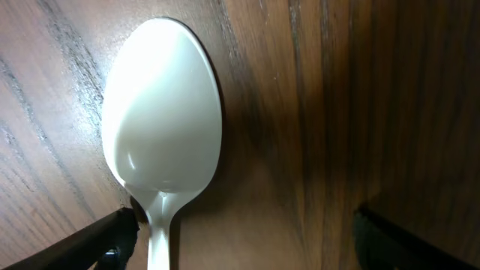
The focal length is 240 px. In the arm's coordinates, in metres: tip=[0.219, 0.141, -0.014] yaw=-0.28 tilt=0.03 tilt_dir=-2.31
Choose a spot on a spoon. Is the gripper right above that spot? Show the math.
Spoon: pixel (162, 112)
Going straight down, the gripper lands at: (239, 218)
Gap right in the image ≈ -0.024 m
Gap up in the image ≈ 0.045 m
Image right, in the arm's axes = (cos(yaw), sin(yaw)) = (cos(-0.28), sin(-0.28)) = (0.961, -0.276)
Image up, in the arm's axes = (-sin(yaw), cos(yaw)) = (0.276, 0.961)
Move = gap right × image right + gap up × image up = -0.024 × (0.961, -0.276) + 0.045 × (0.276, 0.961) = (-0.011, 0.050) m
New position = tip + move = (0.219, 0.141) + (-0.011, 0.050) = (0.208, 0.191) m
Distance to move = √((-0.011)² + 0.050²) = 0.051 m
Lined up (within 0.02 m)? 0.051 ≥ 0.02, so no
